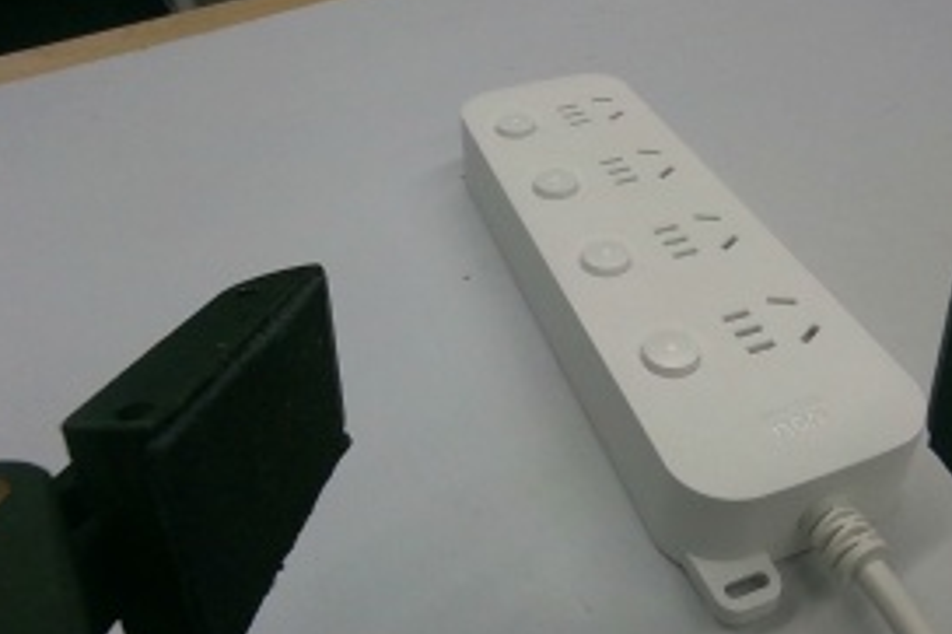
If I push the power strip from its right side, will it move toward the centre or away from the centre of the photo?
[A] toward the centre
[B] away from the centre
[A] toward the centre
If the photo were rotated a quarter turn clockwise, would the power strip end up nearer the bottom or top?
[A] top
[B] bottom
[B] bottom
